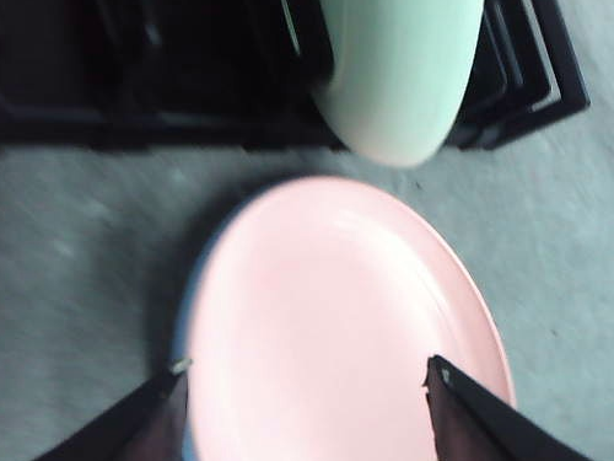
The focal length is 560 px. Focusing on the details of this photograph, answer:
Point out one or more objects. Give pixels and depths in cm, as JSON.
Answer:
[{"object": "pink plate", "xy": [337, 352], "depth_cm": 29.0}]

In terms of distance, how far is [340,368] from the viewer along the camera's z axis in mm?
288

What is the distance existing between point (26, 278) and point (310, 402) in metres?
0.138

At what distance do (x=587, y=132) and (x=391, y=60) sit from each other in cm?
47.0

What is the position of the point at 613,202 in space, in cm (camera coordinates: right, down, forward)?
(31.0, -2.9, 56.7)

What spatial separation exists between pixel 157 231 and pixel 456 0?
0.514ft

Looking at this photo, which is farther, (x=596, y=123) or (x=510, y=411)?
(x=596, y=123)

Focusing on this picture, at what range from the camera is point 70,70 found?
23.9 centimetres

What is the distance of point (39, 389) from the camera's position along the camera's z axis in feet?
0.673

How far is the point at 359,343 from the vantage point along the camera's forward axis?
0.301m

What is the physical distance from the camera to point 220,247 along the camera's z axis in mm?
238

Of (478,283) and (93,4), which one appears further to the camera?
(478,283)

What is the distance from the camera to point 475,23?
17.1 cm

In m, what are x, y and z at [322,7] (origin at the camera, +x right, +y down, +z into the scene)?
(0.006, -0.090, 0.228)

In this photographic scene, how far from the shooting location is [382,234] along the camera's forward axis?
32.1cm

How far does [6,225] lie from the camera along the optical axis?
21.3cm

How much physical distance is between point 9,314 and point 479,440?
0.590 ft

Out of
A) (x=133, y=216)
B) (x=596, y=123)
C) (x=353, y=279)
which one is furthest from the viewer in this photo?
(x=596, y=123)
